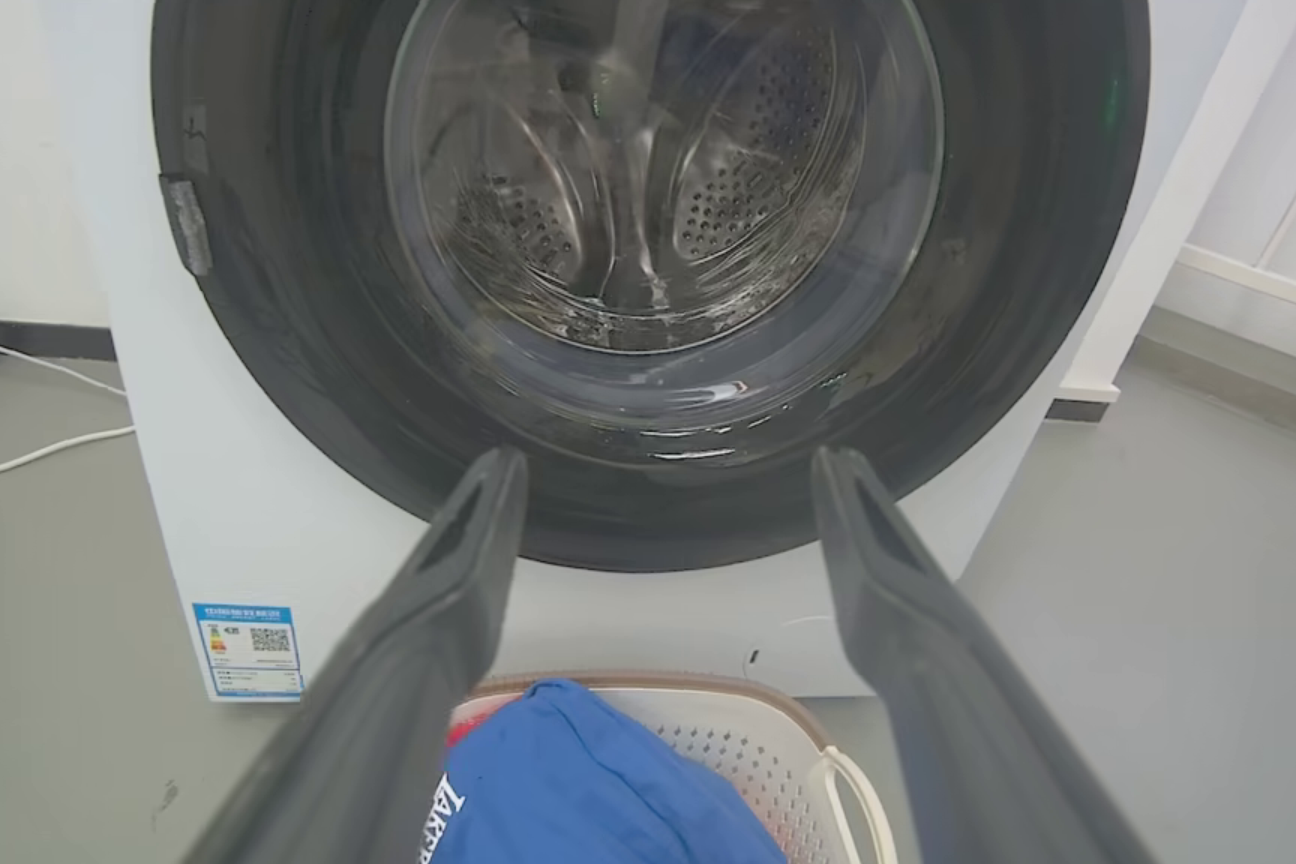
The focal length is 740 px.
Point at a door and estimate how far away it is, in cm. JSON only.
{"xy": [1028, 207], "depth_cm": 39.9}
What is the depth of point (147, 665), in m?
0.65
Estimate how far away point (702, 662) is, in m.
0.64
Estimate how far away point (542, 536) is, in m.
0.49
